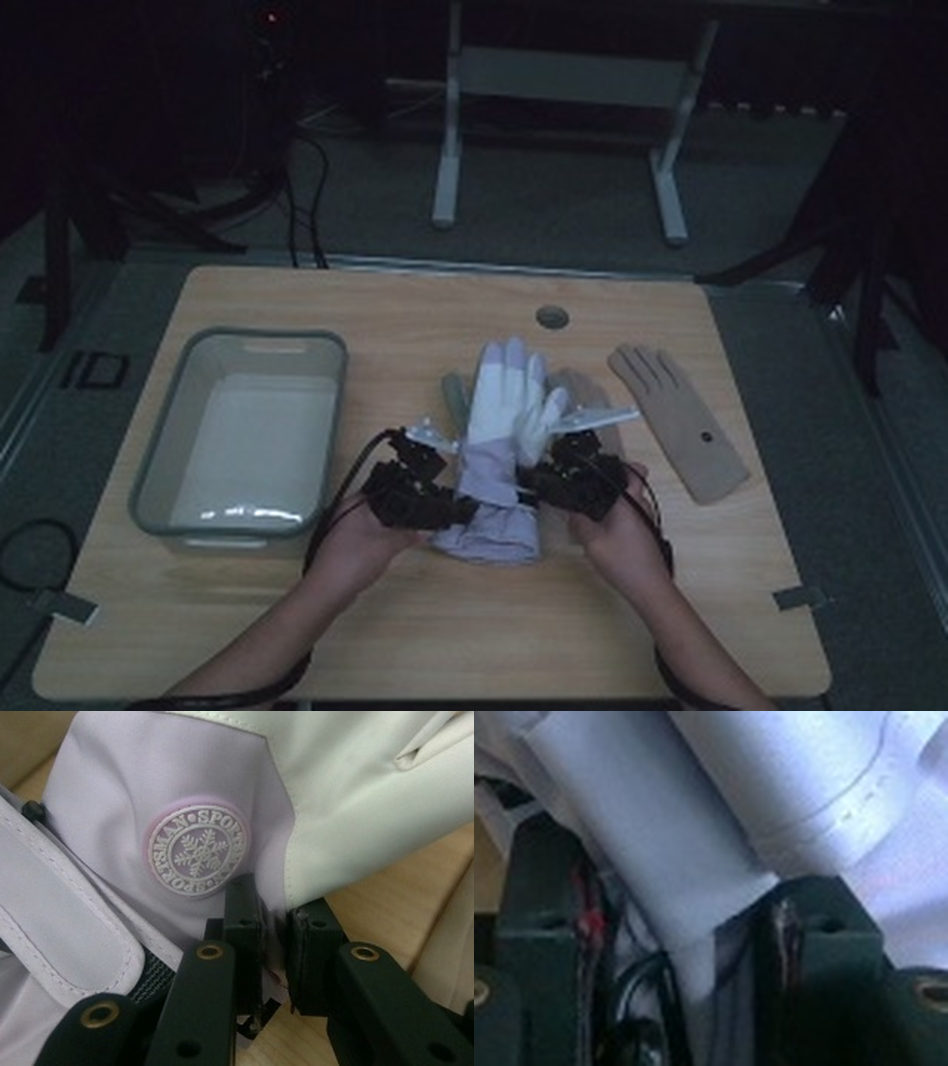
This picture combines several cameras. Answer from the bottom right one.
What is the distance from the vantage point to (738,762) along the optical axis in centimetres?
7.8

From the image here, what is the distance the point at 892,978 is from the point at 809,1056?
12 mm

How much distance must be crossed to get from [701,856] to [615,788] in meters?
0.012

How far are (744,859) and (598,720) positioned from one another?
22 mm

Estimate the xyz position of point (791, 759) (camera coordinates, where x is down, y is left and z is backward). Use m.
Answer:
(-0.013, -0.007, -0.077)

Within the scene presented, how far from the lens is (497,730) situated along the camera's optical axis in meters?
0.085

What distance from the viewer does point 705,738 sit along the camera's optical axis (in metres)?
0.078

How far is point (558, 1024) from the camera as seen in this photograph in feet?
0.254

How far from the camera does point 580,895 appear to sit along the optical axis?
83 millimetres

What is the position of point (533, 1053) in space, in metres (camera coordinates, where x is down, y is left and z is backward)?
(0.017, 0.018, -0.077)

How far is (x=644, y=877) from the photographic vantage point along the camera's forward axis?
0.085 m

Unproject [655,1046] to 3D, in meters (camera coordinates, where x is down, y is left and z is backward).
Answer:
(0.017, 0.006, -0.087)

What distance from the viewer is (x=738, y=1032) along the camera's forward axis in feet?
0.296

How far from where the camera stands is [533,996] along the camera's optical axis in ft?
0.251

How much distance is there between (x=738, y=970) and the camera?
3.57 inches

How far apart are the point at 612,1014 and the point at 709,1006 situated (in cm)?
1.1

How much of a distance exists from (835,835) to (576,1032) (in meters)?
0.032
